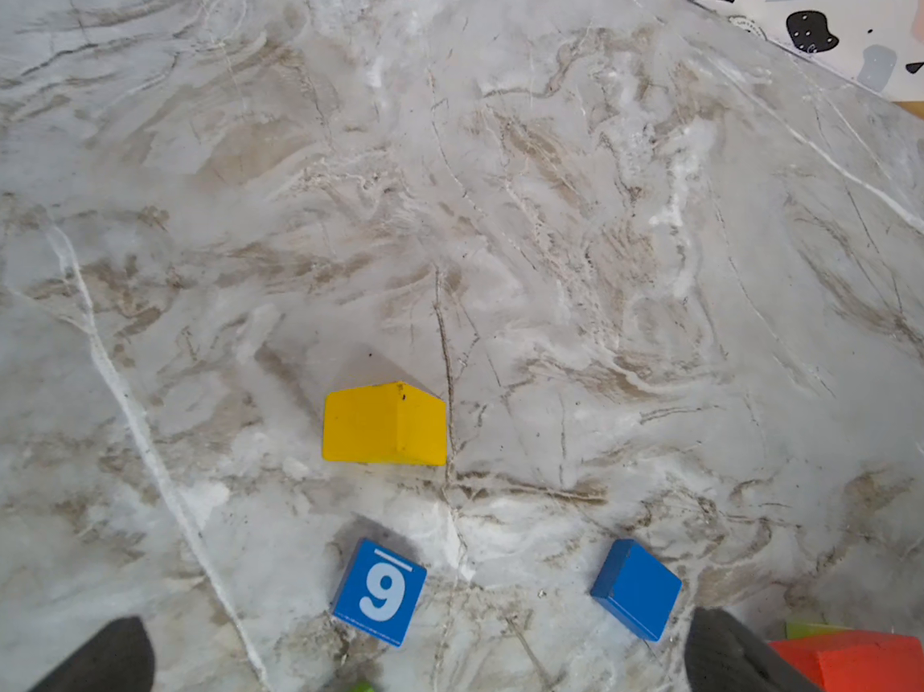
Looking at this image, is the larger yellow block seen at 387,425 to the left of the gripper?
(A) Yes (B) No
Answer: A
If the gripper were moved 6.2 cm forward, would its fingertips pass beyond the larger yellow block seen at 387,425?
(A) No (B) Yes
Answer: A
